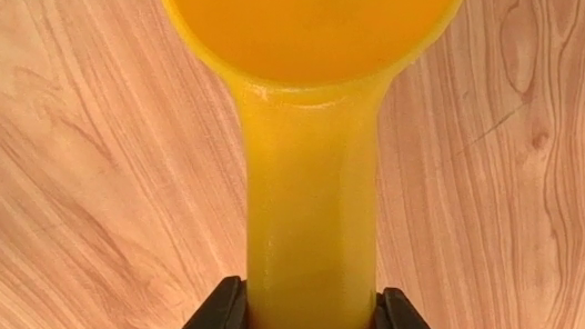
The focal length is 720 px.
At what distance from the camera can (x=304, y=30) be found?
112mm

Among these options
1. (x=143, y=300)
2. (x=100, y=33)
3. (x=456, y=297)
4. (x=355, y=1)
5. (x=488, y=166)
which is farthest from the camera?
(x=456, y=297)

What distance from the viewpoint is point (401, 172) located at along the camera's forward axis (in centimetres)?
32.8

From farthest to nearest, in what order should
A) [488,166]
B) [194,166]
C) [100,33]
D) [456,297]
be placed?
[456,297], [488,166], [194,166], [100,33]

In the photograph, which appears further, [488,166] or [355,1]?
[488,166]

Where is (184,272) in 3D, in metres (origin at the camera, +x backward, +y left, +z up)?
(-0.358, 0.053, -0.054)

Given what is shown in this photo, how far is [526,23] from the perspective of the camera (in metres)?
0.282

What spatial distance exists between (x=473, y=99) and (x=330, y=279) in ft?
0.687

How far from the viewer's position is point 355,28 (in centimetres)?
11.2

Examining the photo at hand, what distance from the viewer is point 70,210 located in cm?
32.0

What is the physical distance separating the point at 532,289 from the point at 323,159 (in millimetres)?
328

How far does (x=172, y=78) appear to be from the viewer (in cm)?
28.0

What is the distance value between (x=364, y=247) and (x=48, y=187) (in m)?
0.227

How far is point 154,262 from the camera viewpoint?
13.77 inches

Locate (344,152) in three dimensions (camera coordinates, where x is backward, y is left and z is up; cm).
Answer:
(-11.2, -0.8, 0.2)

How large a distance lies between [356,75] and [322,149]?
1.3 cm

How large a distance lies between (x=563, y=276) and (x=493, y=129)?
0.130 meters

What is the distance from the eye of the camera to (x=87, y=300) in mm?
362

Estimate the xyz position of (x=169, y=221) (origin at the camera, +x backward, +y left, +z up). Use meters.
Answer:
(-0.332, 0.056, -0.027)

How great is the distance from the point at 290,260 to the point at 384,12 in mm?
41

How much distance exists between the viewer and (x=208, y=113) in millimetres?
293

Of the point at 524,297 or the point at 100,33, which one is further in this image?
the point at 524,297

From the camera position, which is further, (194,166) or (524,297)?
(524,297)
